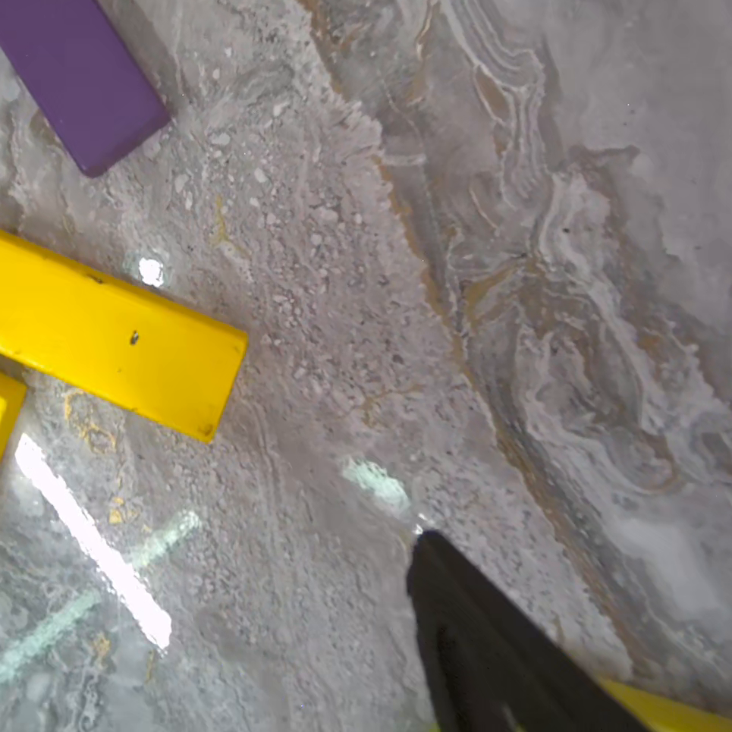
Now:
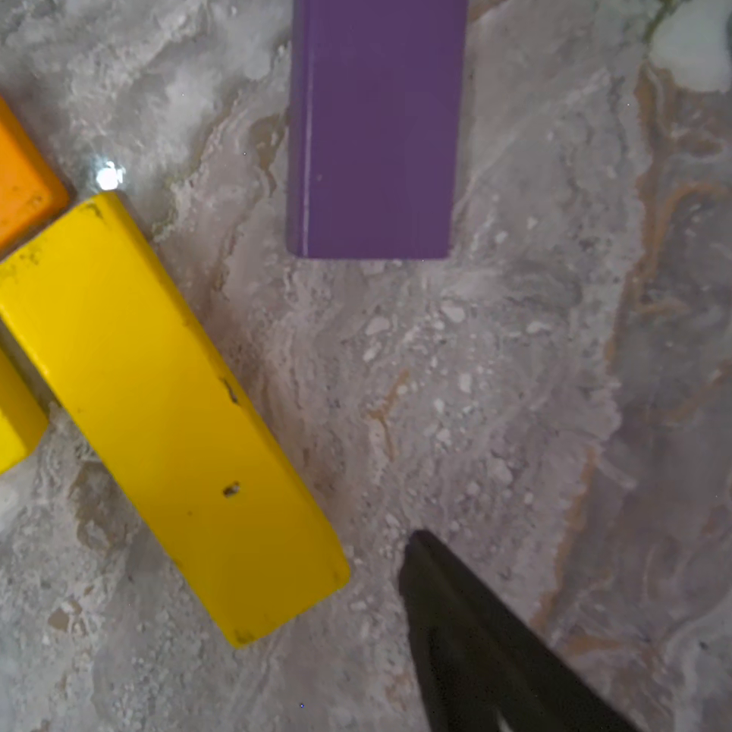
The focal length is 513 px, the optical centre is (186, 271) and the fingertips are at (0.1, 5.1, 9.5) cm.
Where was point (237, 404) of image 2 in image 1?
[103, 283]
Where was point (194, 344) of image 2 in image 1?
[58, 266]
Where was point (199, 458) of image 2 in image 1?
[101, 331]
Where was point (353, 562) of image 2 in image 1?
[273, 343]
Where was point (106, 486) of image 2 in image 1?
[87, 404]
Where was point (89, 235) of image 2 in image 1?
out of view
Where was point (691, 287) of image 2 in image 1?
[358, 9]
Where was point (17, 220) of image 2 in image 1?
out of view
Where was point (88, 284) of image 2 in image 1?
out of view
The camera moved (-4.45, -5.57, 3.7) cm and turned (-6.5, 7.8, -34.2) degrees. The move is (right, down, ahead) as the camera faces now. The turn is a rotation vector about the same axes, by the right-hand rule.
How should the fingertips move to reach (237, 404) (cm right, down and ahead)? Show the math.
Same point in image 1: (103, 283)
Lens distortion: small
Without the rotation = (103, 283) rotated by (6.5, -7.8, 34.2) degrees = (58, 156)
Shift in y = 156 - 404 = -248 px
Pixels from centre = 156 - 271 = -115 px
Depth = (focal length · move down - pixels from centre · move ahead) / shift = (513 · (-5.57) - (-115) · 3.7) / (-248) = (-2857.41 - (-425.5)) / (-248) = -2431.91 / (-248) = 9.8 cm
Right of the camera = (x - centre x) · depth / focal length = (237 - 186) · 9.8 / 513 = 1.0 cm
Down from the camera = (y - centre y) · depth / focal length = (404 - 271) · 9.8 / 513 = 2.5 cm
From the fingertips = (right, down, depth) - fingertips = (1.0, 2.5, 9.8) - (0.1, 5.1, 9.5) = (0.9, -2.6, 0.3) cm
Would closing now pinch that exact spot? no
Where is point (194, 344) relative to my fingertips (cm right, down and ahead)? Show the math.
Same point in image 1: (58, 266)
Lens distortion: small
Without the rotation = (58, 266) rotated by (6.5, -7.8, 34.2) degrees = (27, 113)
Shift in y = 113 - 344 = -231 px
Pixels from centre = 113 - 271 = -158 px
Depth = (focal length · move down - pixels from centre · move ahead) / shift = (513 · (-5.57) - (-158) · 3.7) / (-231) = (-2857.41 - (-584.6)) / (-231) = -2272.81 / (-231) = 9.8 cm
Right of the camera = (x - centre x) · depth / focal length = (194 - 186) · 9.8 / 513 = 0.2 cm
Down from the camera = (y - centre y) · depth / focal length = (344 - 271) · 9.8 / 513 = 1.4 cm
From the fingertips = (right, down, depth) - fingertips = (0.2, 1.4, 9.8) - (0.1, 5.1, 9.5) = (0.1, -3.7, 0.3) cm
Would closing now pinch that exact spot? no
